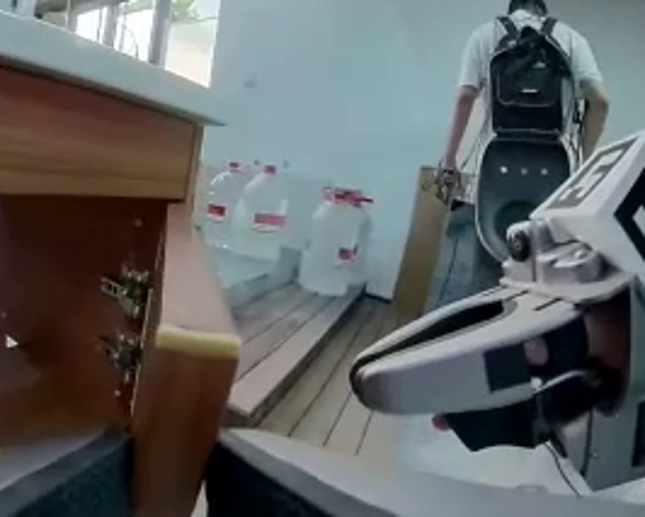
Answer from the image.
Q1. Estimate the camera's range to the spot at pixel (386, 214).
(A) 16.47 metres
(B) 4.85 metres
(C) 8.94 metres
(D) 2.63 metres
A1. (D) 2.63 metres

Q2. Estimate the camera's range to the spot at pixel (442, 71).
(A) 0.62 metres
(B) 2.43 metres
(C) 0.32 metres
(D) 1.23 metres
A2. (B) 2.43 metres

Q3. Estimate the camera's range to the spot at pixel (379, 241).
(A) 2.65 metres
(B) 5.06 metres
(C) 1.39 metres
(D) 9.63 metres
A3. (A) 2.65 metres

